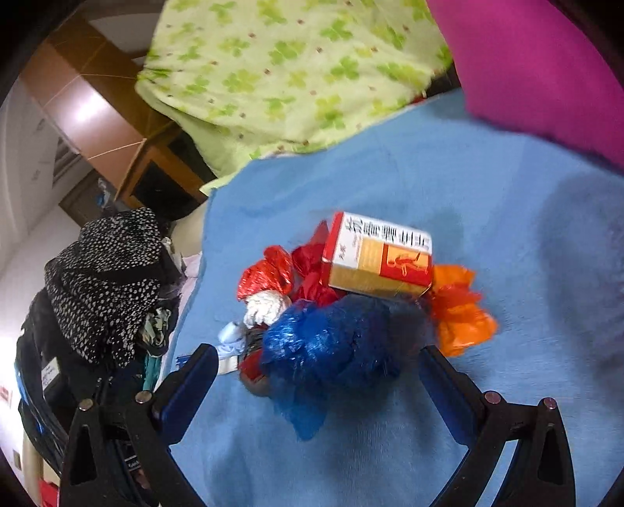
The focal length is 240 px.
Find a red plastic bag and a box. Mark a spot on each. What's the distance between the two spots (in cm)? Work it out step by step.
Red plastic bag: pixel (272, 273), depth ≈ 27.2 cm
Box: pixel (369, 256), depth ≈ 16.4 cm
Difference in the image plane ≈ 8.8 cm
Depth difference = 27.2 - 16.4 = 10.8 cm
Straight-line distance = √(difference in the image plane² + depth difference²) = √(8.8² + 10.8²) = 13.9 cm
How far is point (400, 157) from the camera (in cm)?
32.6
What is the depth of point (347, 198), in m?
0.350
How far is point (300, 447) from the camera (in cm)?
17.6
